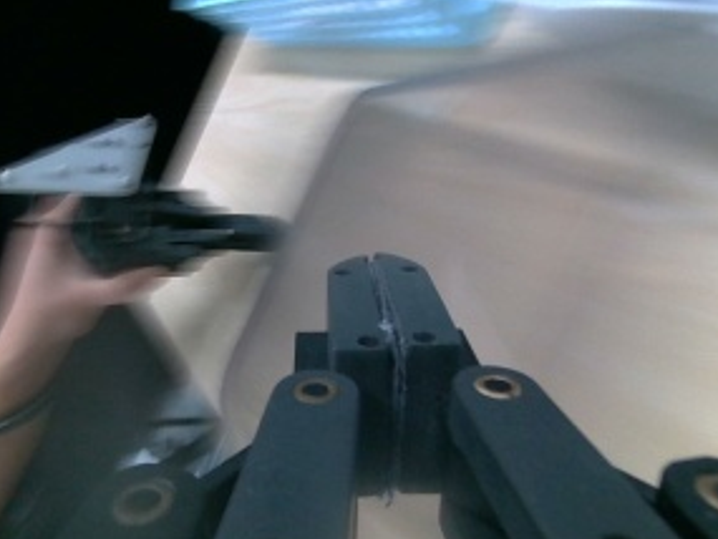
From the viewpoint of this shot, is point 500,149 under 130 mm away?
Options: Yes | No
No
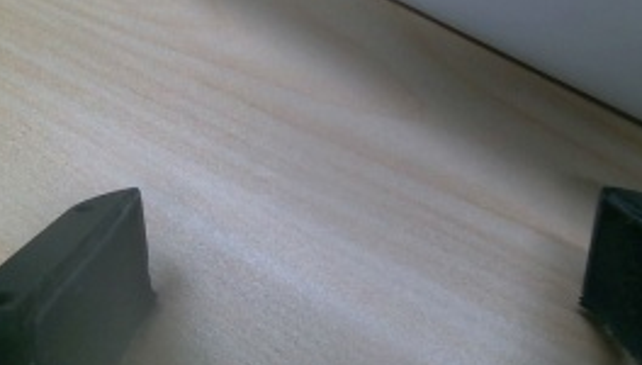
From the viewpoint of this shot, is point 597,10 under 44 mm away?
Options: Yes | No
No
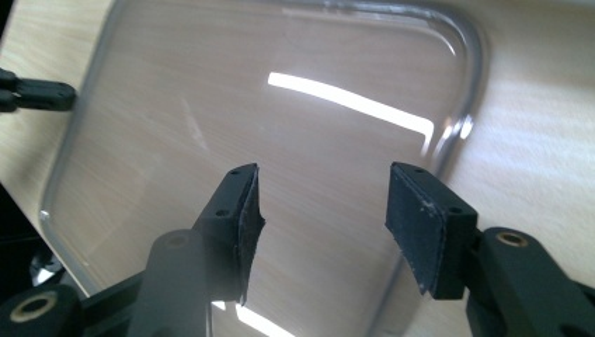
From the viewpoint of this shot, is point 291,201 under 70 mm away?
Options: No | Yes
No
